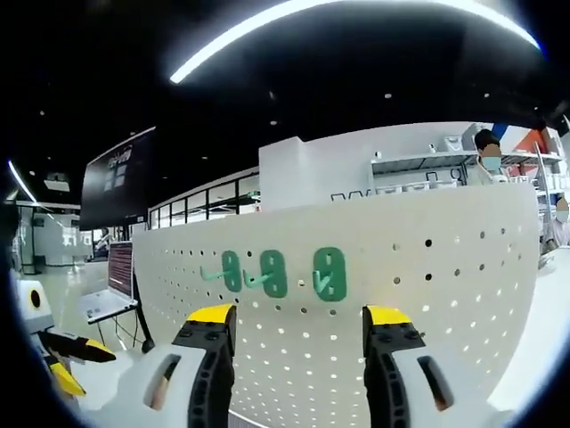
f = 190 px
Q: Let me check the distance from the surface at (206,204) to the surface at (396,148). Use m.
A: 4.28 m
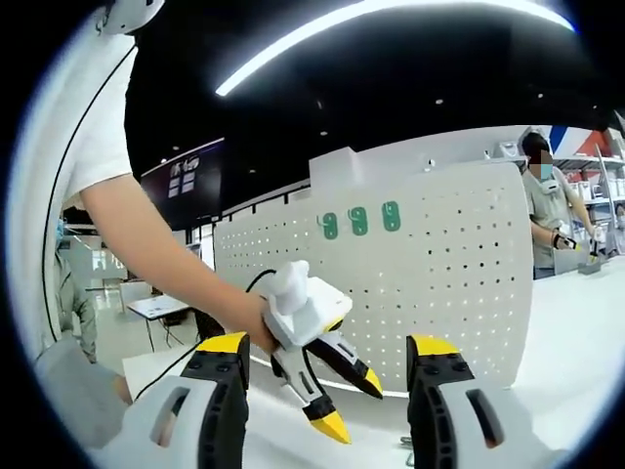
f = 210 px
Q: Let me check the distance from the surface at (272,109) to the surface at (472,278). Use m.
A: 2.73 m
